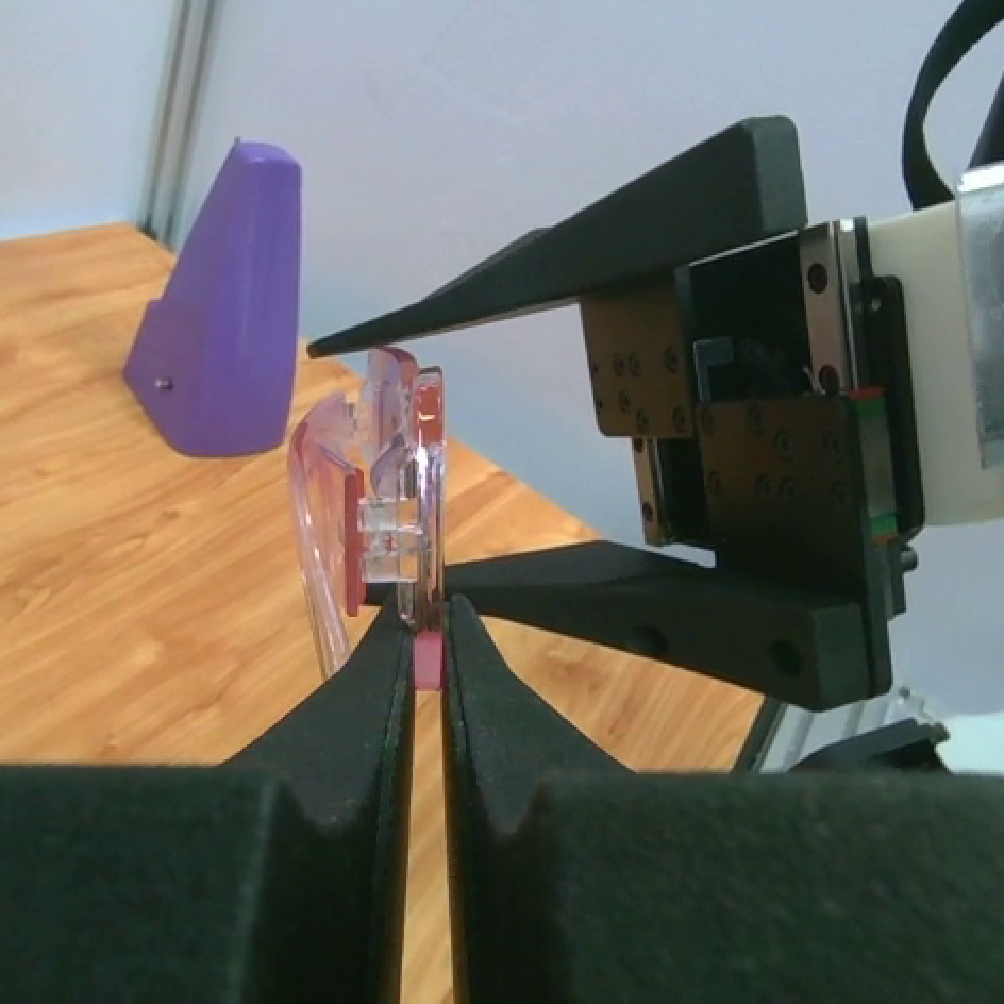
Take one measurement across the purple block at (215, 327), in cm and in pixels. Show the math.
Actual span ≈ 20.7 cm
Endpoints: (197, 456), (241, 142)
Apparent span = √((241 - 197)² + (456 - 142)²) = 317 px
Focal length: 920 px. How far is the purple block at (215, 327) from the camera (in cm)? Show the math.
Depth = focal length × actual span / apparent span = 920 × 20.7 / 317 = 60.1 cm
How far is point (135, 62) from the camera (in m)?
0.808
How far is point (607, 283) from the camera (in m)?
0.195
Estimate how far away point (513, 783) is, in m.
0.077
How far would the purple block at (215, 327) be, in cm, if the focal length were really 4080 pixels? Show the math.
Depth = focal length × actual span / apparent span = 4080 × 20.7 / 317 = 266.4 cm
